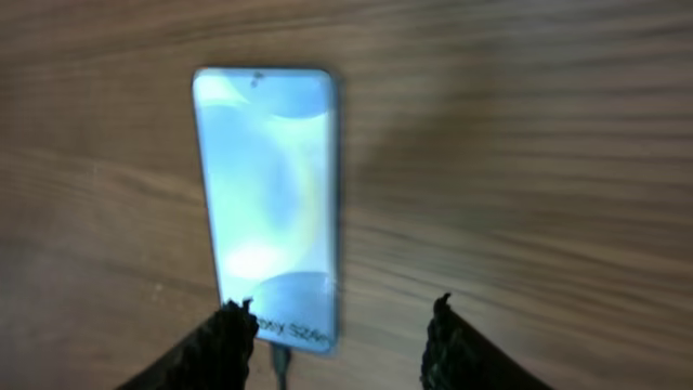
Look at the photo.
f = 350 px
Reaching the phone near (265, 107) means the fingers travel 3.6 cm to the left, 4.0 cm up and 9.0 cm forward.
